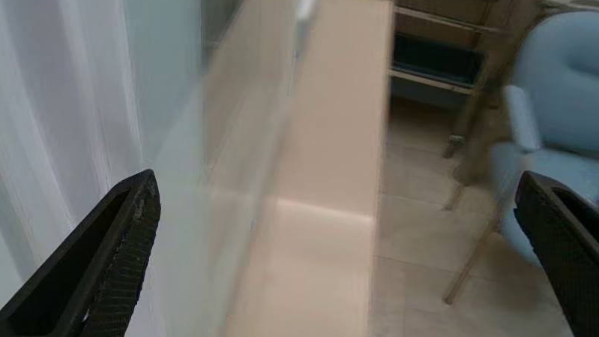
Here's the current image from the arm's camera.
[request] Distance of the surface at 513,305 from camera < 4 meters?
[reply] Yes.
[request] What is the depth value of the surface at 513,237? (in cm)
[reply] Estimated at 124.9 centimeters.
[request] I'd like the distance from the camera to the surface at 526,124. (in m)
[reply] Depth: 1.236 meters.
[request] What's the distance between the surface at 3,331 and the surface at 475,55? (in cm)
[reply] Around 230.3 centimeters.
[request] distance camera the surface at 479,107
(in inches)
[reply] About 82.0 inches.
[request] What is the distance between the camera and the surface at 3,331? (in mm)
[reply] The depth is 72 millimeters.
